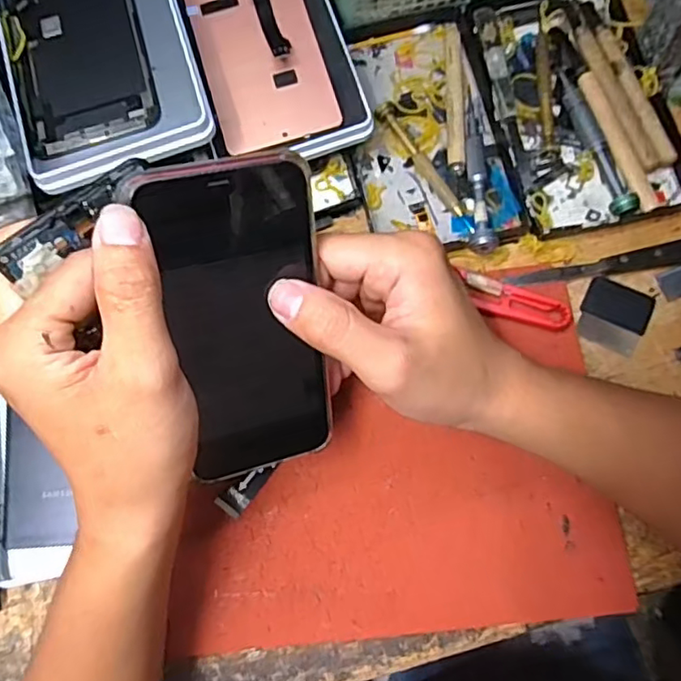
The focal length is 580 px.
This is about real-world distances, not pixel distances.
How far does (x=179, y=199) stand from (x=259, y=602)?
0.945ft

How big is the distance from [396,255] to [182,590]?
0.730 ft

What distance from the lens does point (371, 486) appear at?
0.334m

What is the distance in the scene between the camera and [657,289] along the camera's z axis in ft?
1.197

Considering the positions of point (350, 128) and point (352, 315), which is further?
point (350, 128)

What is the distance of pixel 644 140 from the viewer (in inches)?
14.94

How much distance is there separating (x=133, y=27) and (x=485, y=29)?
0.745 feet

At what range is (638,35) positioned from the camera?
15.35 inches

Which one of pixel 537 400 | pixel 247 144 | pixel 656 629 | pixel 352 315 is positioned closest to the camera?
pixel 352 315

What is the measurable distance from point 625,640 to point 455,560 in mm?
254

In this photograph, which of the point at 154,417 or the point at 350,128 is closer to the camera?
the point at 154,417

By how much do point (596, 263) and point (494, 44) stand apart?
0.163 metres

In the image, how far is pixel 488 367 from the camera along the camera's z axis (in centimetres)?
26.6

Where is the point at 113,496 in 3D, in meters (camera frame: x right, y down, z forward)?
(-0.088, 0.061, 0.221)

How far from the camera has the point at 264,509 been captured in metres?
0.332

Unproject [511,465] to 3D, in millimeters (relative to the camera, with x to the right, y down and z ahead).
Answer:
(97, 73, 335)

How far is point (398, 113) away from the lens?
399 mm

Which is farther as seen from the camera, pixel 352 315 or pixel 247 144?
pixel 247 144

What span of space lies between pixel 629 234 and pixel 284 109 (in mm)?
229

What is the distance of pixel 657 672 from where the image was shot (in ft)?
2.589

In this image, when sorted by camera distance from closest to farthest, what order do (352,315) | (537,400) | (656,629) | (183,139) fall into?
(352,315) → (537,400) → (183,139) → (656,629)

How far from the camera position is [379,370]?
0.793 ft

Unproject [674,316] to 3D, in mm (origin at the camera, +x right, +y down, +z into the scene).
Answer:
(202, -13, 361)
